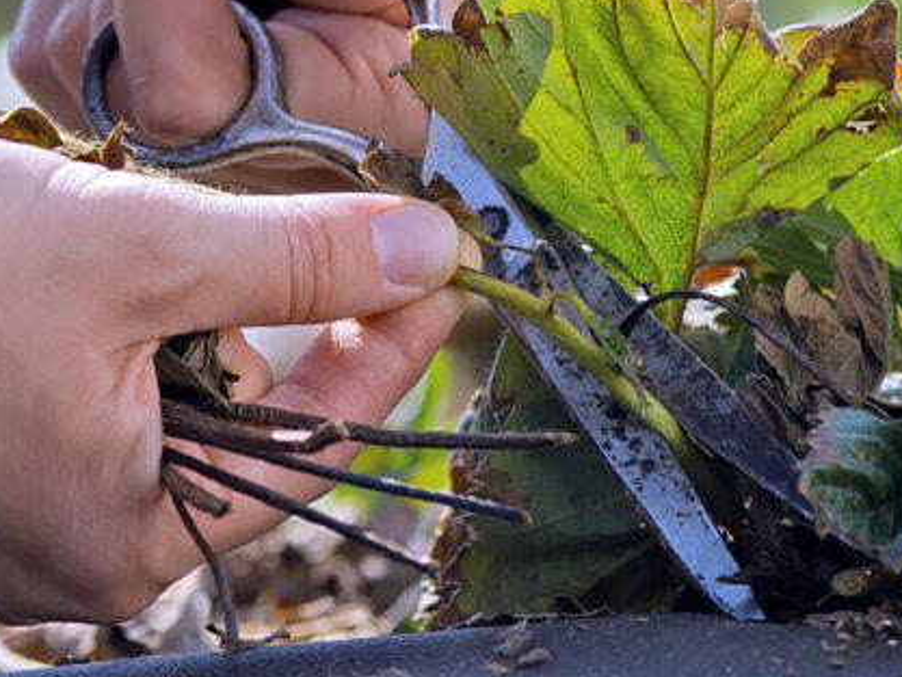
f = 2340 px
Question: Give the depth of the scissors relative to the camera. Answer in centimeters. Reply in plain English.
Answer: The camera is separated from the scissors by 48.7 centimeters.

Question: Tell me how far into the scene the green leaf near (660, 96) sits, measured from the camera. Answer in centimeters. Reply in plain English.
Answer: The green leaf near (660, 96) lies at roughly 46.4 centimeters from the camera.

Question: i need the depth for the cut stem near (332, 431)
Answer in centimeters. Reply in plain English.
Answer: The depth of the cut stem near (332, 431) is 42.8 centimeters.

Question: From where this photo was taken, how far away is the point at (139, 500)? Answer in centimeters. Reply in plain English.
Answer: Judging by eye, the point at (139, 500) is 45.2 centimeters from the camera.

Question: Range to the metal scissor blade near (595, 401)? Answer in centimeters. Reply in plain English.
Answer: The estimated depth of the metal scissor blade near (595, 401) from the camera is 47.2 centimeters.

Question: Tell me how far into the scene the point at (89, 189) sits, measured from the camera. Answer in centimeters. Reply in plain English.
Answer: The scene depth at the point at (89, 189) is 44.4 centimeters.

